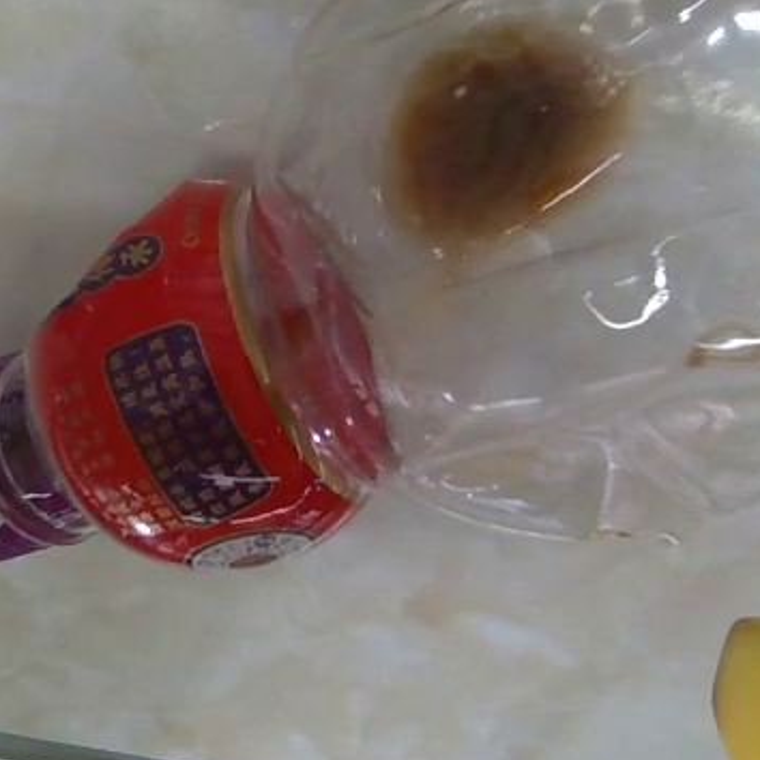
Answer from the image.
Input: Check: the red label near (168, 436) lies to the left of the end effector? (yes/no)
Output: yes
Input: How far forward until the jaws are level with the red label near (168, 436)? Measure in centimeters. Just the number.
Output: 2.1
